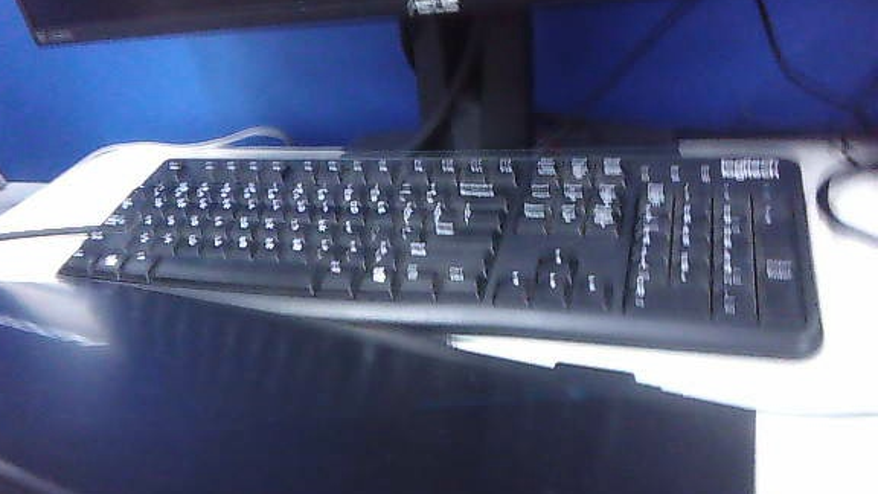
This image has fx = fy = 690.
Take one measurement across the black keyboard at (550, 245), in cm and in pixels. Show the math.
Real size ≈ 43.8 cm
Endpoints: (102, 223), (810, 258)
Size in the image = √((810 - 102)² + (258 - 223)²) = 709 px
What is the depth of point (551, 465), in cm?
24.4
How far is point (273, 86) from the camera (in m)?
0.624
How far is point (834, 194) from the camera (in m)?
0.418
